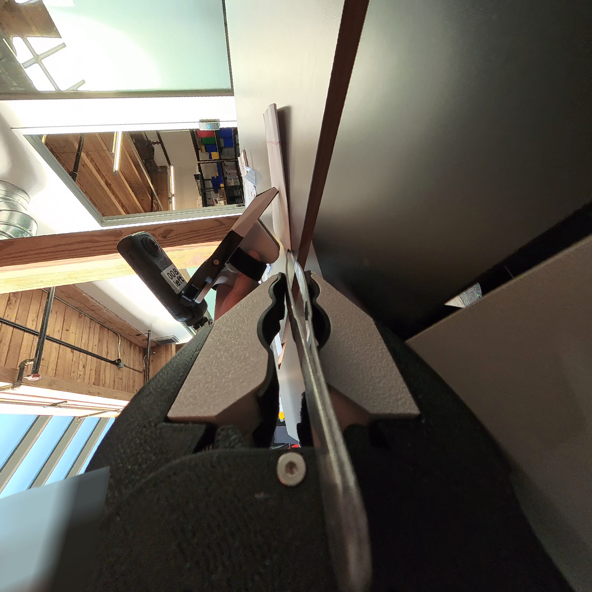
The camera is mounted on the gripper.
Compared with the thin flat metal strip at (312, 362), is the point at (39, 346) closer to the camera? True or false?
False
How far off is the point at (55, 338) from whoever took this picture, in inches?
121.9 in
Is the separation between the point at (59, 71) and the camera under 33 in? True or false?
False
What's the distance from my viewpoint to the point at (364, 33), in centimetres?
8.2 cm
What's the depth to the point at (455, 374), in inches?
2.7 in
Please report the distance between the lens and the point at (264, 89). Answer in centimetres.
25.0 cm
